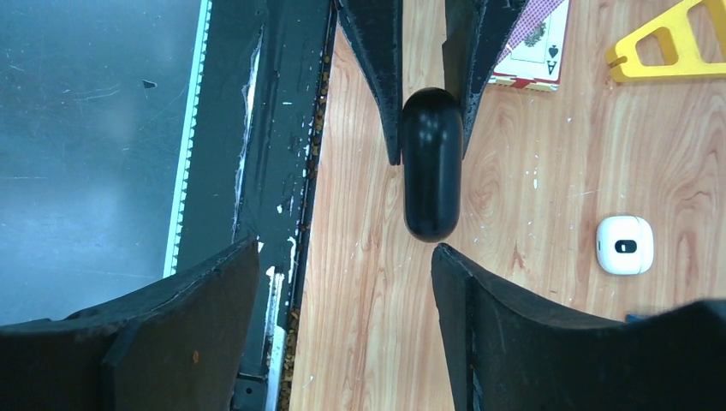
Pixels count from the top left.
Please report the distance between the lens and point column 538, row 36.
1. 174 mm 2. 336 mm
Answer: 2.
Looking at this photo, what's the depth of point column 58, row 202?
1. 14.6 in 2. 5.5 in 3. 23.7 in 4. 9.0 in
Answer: 1.
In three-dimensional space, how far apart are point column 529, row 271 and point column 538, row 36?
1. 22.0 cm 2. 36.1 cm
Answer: 1.
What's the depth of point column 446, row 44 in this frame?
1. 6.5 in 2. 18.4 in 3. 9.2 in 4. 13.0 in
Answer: 1.
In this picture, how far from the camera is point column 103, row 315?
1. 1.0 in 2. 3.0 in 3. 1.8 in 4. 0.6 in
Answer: 2.
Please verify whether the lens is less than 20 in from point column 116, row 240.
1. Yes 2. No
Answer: 1.
